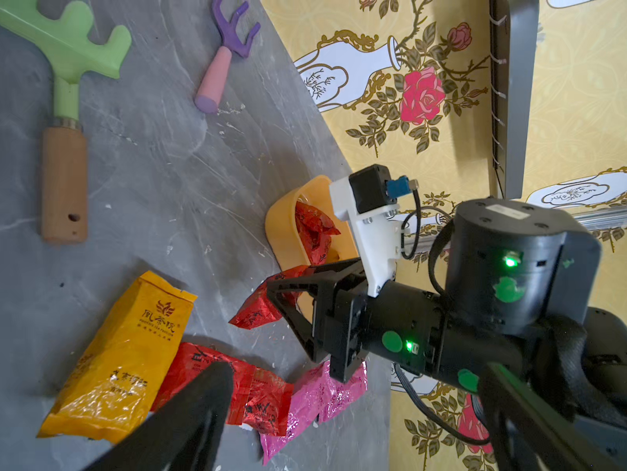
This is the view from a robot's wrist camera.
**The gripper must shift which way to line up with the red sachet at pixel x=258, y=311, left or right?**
Left.

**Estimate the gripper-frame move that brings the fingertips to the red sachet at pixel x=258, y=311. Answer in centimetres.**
Left 9.1 centimetres / down 10.0 centimetres / forward 13.7 centimetres.

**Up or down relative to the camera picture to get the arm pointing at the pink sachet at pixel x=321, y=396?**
Down.

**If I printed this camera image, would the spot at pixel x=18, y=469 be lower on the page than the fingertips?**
Yes.

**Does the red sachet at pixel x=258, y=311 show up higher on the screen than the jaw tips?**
Yes.

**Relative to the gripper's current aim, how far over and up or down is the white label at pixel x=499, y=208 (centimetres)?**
Right 8.9 centimetres / up 2.7 centimetres.

